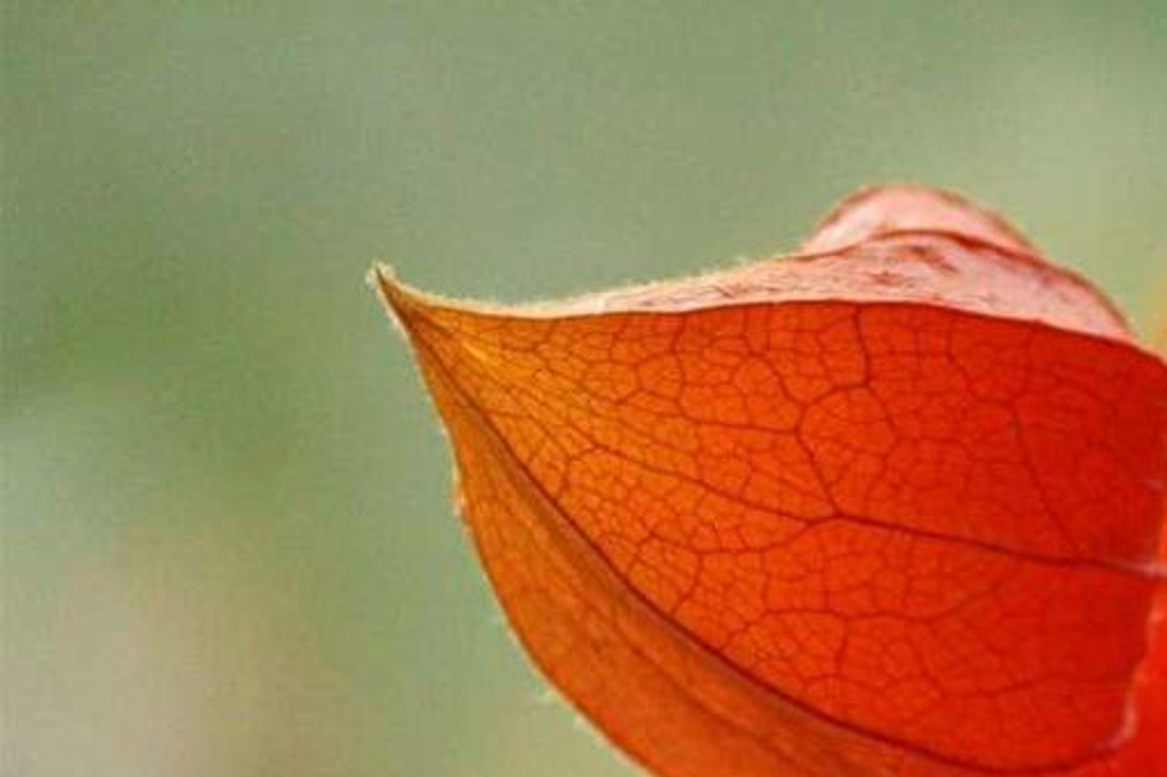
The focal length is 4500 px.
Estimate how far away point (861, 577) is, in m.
0.285
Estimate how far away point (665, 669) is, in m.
0.293
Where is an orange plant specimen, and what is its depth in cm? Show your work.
Position in the image: (822, 508)
Endpoints: (455, 446), (1147, 563)
Span in pixels = sqrt((1147 - 455)^2 + (563 - 446)^2) = 702 px
Real span ≈ 4.5 cm
Depth = focal length * real span / span in pixels = 4500 * 4.5 / 702 = 28.8 cm
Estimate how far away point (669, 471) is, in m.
0.283
